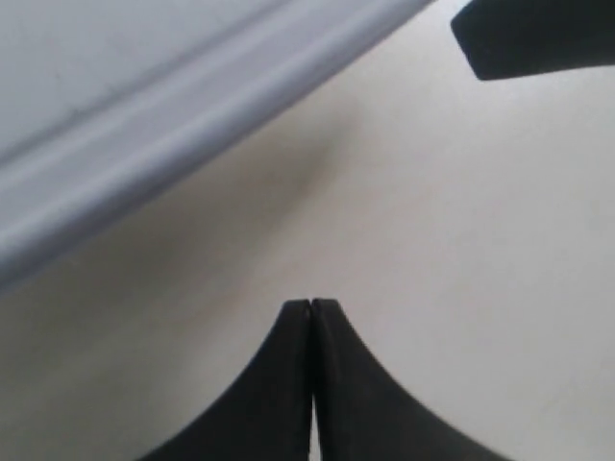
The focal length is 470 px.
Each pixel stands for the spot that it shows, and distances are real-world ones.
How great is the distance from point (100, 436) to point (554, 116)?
0.196 m

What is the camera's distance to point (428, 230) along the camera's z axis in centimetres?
17.0

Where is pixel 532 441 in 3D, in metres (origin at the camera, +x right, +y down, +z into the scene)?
(0.087, 0.089, 0.182)

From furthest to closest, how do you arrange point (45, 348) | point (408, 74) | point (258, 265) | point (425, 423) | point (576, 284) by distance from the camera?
point (576, 284), point (408, 74), point (258, 265), point (45, 348), point (425, 423)

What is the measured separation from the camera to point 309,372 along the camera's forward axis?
0.315ft

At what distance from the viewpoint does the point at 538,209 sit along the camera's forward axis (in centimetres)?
18.8

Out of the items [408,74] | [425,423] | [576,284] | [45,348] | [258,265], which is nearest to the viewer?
[425,423]

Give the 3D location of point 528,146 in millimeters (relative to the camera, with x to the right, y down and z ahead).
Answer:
(88, -25, 188)

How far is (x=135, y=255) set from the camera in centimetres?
13.5

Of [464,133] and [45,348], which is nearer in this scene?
[45,348]

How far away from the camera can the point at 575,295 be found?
0.634ft

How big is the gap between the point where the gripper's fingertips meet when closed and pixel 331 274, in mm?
38

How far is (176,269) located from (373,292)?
0.216 ft

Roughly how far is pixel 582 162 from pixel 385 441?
0.585 ft

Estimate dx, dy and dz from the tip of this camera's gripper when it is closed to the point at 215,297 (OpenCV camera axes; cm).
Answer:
(-2.9, -0.5, 2.3)

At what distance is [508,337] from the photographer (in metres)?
0.181

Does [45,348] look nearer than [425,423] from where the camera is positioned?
No

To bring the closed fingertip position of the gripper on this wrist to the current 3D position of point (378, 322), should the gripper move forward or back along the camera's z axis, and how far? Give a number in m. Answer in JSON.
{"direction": "forward", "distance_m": 0.042}

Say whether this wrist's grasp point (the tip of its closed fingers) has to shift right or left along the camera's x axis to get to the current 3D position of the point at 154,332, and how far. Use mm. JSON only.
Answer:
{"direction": "left", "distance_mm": 45}

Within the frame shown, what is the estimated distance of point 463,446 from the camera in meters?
0.060

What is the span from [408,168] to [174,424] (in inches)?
4.36

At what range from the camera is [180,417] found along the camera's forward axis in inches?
5.41

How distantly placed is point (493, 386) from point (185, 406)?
11.2 cm

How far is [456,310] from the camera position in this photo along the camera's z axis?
0.567 feet

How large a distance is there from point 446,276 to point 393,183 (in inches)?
1.55

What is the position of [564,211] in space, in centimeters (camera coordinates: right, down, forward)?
(10.5, 0.1, 19.3)

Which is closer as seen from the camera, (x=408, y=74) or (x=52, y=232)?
(x=52, y=232)
